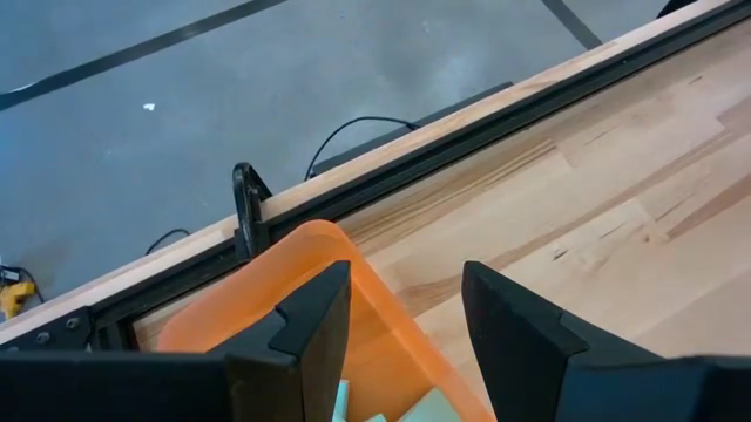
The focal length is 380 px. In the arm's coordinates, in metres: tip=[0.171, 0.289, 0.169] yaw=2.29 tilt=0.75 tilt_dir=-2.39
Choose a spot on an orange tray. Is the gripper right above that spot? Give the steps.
Orange tray: pixel (397, 367)
Going straight down, the gripper lands at: (400, 337)
Error right in the picture: about -0.002 m
Error up in the picture: about -0.021 m
Picture right, in the arm's axes = (cos(yaw), sin(yaw)) = (cos(2.29), sin(2.29)) = (-0.659, 0.752)
Picture up, in the arm's axes = (-sin(yaw), cos(yaw)) = (-0.752, -0.659)
Move = error right * picture right + error up * picture up = -0.002 * (-0.659, 0.752) + (-0.021) * (-0.752, -0.659) = (0.017, 0.012) m
Target = tip + move = (0.171, 0.289) + (0.017, 0.012) = (0.188, 0.301) m
Distance to move = sqrt(0.017^2 + 0.012^2) = 0.021 m
Lined up (within 0.02 m)? 0.021 >= 0.02, so no
